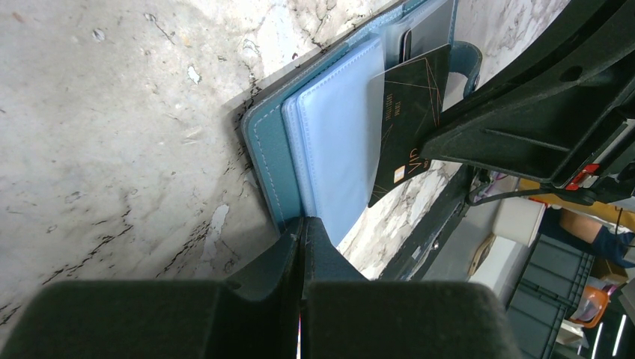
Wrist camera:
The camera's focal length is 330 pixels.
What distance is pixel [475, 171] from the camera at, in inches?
15.9
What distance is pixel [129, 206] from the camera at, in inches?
3.5
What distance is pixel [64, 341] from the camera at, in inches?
1.2
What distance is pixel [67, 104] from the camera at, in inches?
2.8
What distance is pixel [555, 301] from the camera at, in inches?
84.4
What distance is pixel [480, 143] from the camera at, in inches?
7.5
